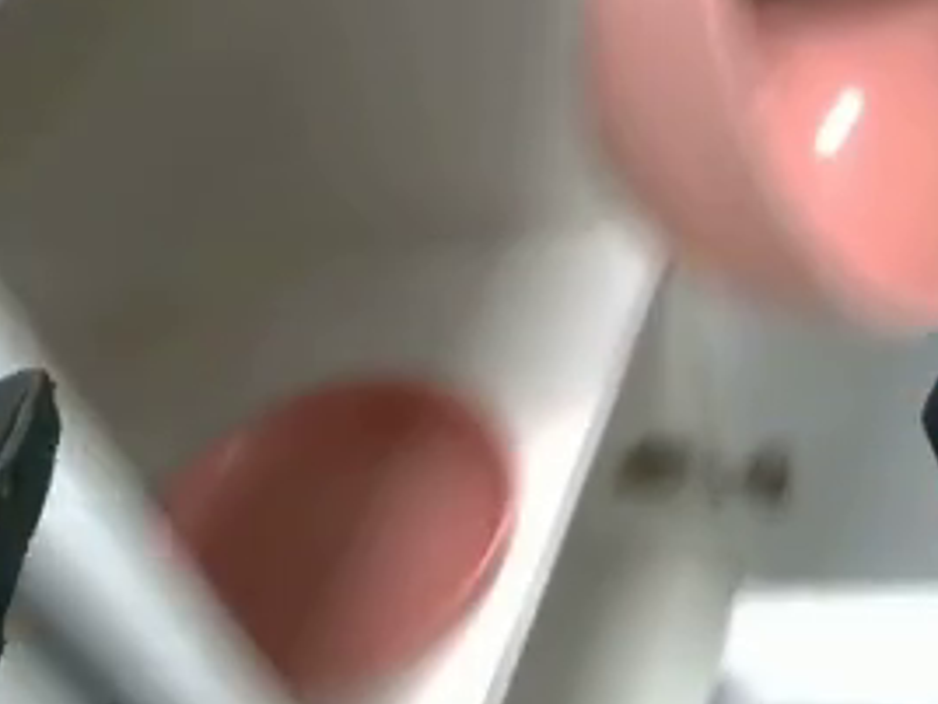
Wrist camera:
Q1. Suppose the image is cut down the middle and the two halves trade places. Would the pink bowl at x=799, y=96 then sit in the left-hand half?
A1. Yes

Q2. If the gripper is at the image centre, which way, left or right, must it move in the image to get away from the pink bowl at x=799, y=96?
A2. Left

